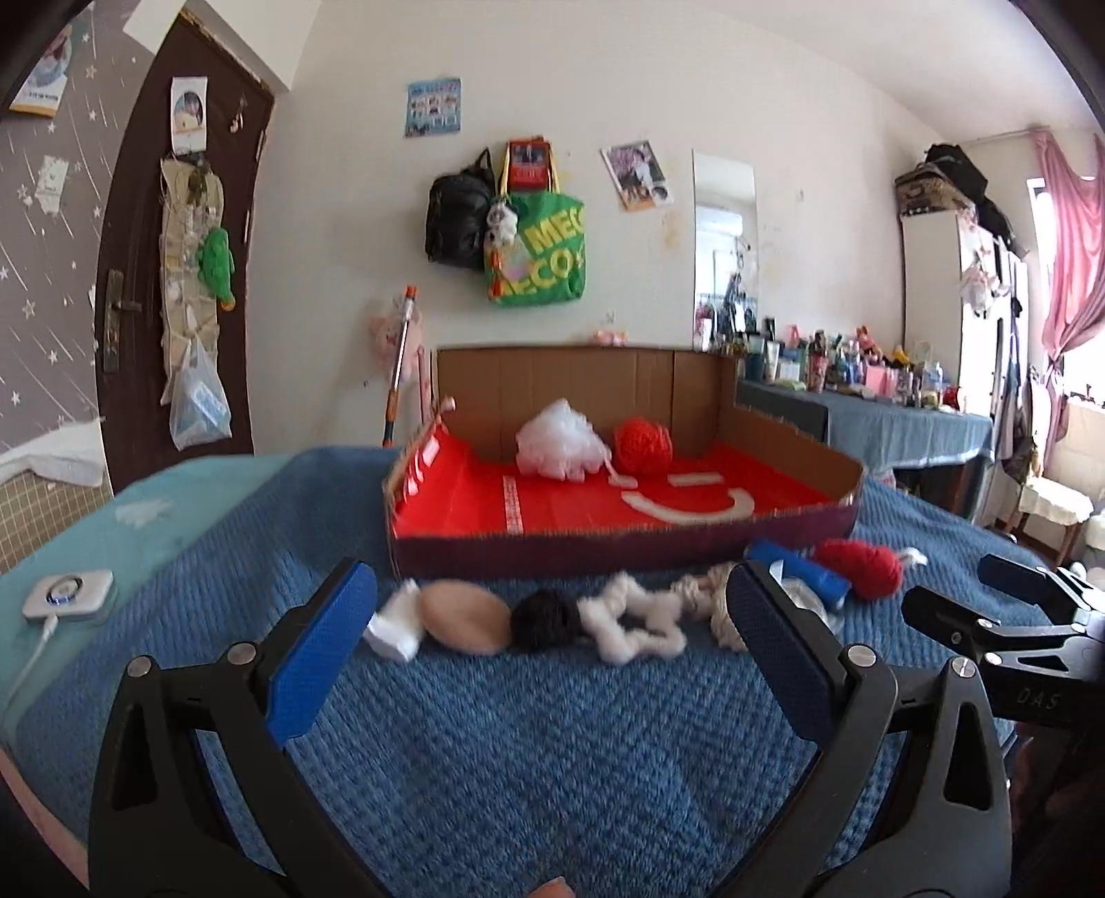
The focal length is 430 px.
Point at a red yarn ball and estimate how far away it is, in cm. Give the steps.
Pixel: (642, 444)
Endpoints: (643, 418), (643, 475)
Apparent size = 475 - 418 = 57 px
Physical size ≈ 6.4 cm
Depth = focal length * physical size / apparent size = 430 * 6.4 / 57 = 48.3 cm
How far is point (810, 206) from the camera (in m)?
1.458
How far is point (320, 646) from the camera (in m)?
0.074
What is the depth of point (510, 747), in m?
0.140
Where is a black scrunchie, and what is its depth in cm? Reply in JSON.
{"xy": [546, 619], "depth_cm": 20.2}
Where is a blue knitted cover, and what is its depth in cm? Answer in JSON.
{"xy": [504, 774], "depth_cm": 12.5}
